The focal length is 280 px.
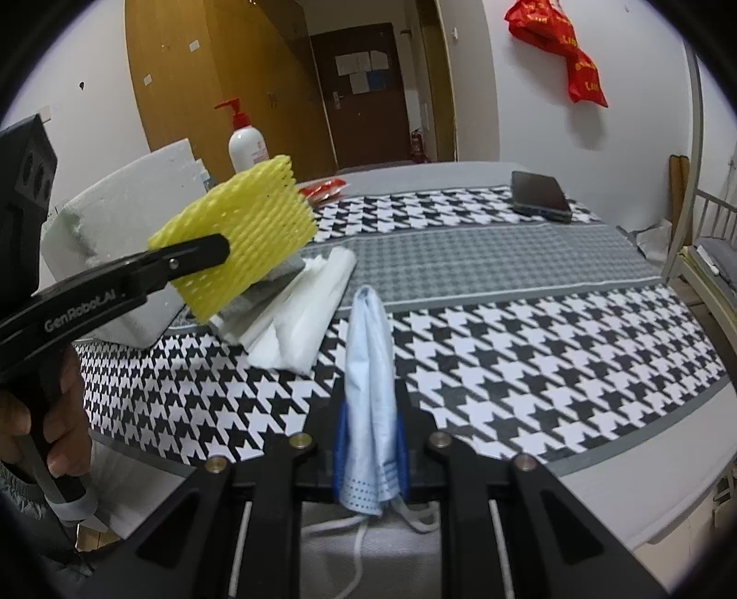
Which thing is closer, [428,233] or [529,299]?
[529,299]

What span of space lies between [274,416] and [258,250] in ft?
0.348

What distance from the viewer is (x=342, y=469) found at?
8.0 cm

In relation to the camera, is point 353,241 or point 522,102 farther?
point 522,102

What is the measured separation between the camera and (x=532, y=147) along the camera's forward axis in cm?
99.9

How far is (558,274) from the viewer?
0.648 ft

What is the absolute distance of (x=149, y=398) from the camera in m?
0.170

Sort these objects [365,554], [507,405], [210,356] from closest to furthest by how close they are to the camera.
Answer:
[365,554] → [507,405] → [210,356]

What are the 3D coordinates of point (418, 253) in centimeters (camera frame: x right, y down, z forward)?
(4.4, -5.4, 24.9)

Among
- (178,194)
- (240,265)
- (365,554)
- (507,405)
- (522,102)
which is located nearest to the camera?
(365,554)

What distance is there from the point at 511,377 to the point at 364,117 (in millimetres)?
3920

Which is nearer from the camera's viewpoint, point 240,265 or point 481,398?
point 481,398

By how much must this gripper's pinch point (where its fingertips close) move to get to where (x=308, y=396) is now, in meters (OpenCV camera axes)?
(-0.036, 0.012, 0.028)

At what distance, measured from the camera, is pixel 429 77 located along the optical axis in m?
1.907

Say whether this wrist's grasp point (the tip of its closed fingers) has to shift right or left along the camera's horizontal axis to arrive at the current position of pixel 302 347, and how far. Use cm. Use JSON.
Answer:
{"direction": "left", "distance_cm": 4.3}

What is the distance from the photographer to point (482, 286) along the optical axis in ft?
0.662

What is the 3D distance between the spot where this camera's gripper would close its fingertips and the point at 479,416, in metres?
0.058

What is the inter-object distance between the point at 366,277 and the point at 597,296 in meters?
0.196

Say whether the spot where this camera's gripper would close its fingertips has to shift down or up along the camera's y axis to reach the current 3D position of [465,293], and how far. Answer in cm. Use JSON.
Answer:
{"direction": "up", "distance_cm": 5.1}

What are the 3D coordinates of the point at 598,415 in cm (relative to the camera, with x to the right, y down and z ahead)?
(12.6, 5.6, 11.0)

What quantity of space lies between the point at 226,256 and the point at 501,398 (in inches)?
6.82

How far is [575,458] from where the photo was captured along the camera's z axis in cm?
9.9

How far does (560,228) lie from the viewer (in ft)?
0.823

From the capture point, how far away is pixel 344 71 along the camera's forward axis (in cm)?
260.3

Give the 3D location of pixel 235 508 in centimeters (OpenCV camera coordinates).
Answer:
(-3.9, 5.7, 6.1)

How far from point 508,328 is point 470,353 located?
1.38 inches

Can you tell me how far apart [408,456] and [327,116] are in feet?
13.212
